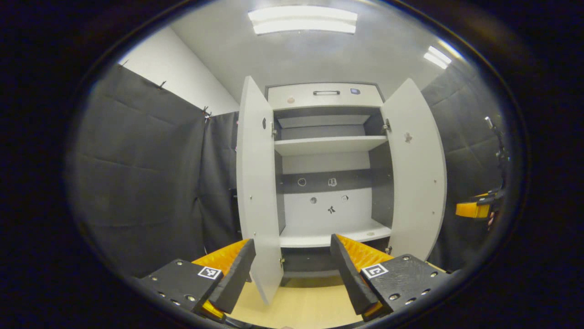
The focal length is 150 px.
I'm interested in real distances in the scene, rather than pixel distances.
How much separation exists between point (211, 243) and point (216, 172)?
0.500 metres

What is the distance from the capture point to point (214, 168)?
0.752m

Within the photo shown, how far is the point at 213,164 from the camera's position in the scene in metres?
0.756

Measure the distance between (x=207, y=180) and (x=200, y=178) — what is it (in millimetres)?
55

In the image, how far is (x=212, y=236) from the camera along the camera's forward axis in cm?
68.1

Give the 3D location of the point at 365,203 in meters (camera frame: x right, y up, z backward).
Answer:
(0.296, -0.166, -0.512)

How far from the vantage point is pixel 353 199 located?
51.3cm

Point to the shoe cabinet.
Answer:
(326, 151)

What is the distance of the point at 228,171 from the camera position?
758 millimetres

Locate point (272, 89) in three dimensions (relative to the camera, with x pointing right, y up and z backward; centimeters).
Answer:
(-5.6, 26.5, -38.3)

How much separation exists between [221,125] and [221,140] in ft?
0.376

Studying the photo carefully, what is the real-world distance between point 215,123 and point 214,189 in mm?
465

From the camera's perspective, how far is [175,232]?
0.497 meters

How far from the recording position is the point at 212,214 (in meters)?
0.705

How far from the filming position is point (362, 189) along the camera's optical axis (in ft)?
1.701
